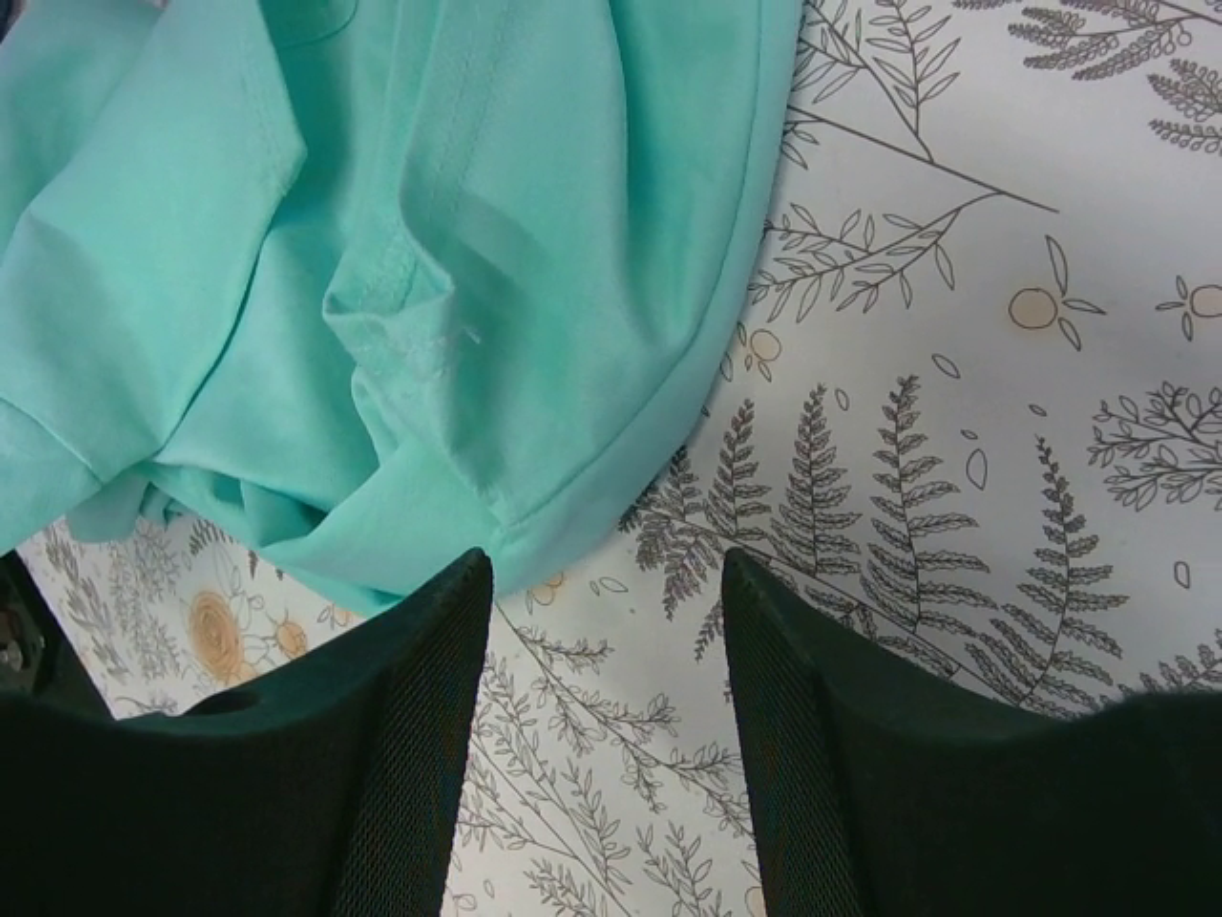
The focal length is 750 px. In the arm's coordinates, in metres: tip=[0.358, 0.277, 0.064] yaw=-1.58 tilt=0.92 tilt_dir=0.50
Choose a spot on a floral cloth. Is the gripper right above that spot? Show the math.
Floral cloth: at (961, 434)
Where the gripper would land: (711, 526)
Gap right in the image: about 0.058 m
Gap up in the image: about 0.026 m
Image right, in the arm's axes = (cos(yaw), sin(yaw)) = (cos(-1.58), sin(-1.58)) = (-0.009, -1.000)
Image up, in the arm's axes = (-sin(yaw), cos(yaw)) = (1.000, -0.009)
Move = gap right * image right + gap up * image up = 0.058 * (-0.009, -1.000) + 0.026 * (1.000, -0.009) = (0.025, -0.058) m
New position = tip + move = (0.358, 0.277) + (0.025, -0.058) = (0.383, 0.219) m
Distance to move = sqrt(0.025^2 + (-0.058)^2) = 0.063 m
Lined up (within 0.02 m)? 0.063 >= 0.02, so no
